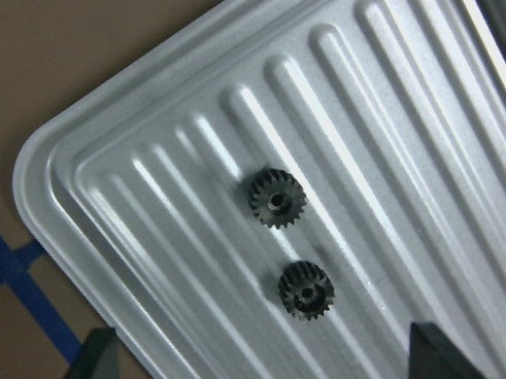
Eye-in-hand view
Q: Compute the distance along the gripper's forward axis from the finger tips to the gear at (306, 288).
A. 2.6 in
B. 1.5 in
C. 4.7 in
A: B
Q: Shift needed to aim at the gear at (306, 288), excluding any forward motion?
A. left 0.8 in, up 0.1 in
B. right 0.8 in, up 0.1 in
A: B
